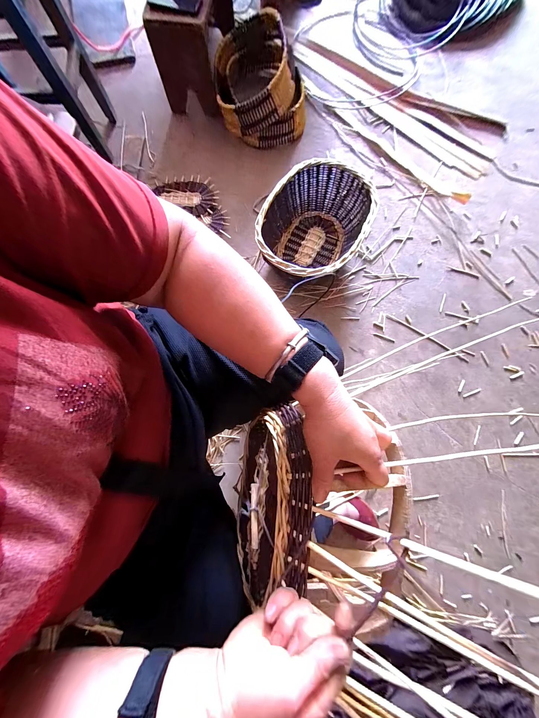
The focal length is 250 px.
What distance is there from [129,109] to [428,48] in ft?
4.621

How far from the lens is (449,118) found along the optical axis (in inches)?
41.93

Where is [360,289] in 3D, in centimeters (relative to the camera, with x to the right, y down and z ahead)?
(33.0, -25.2, 89.8)

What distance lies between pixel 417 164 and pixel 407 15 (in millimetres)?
780

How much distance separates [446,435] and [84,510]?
96.6cm

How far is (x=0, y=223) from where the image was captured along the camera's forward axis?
5.26 inches

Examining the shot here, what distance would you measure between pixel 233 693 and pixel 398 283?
3.366 feet

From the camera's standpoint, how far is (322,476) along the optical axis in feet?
0.865

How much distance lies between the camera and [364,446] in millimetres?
248

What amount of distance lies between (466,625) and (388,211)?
1.366 meters

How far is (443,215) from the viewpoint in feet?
3.171

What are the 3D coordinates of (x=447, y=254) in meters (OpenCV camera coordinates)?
(0.665, -0.390, 0.924)

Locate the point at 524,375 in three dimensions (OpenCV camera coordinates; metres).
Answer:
(0.877, 0.058, 0.853)

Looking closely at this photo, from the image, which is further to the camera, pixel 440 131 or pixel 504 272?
pixel 440 131

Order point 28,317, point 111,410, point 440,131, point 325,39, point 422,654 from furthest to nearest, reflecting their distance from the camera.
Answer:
point 325,39, point 440,131, point 422,654, point 111,410, point 28,317

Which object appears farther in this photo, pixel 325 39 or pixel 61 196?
pixel 325 39

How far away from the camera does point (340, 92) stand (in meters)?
1.073

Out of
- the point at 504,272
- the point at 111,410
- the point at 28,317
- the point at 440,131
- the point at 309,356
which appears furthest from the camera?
the point at 440,131

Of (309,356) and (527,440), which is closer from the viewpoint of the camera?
(309,356)

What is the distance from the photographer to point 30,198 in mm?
141

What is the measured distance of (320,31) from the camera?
117.2 cm

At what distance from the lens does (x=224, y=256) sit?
240 millimetres

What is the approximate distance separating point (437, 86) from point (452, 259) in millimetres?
854
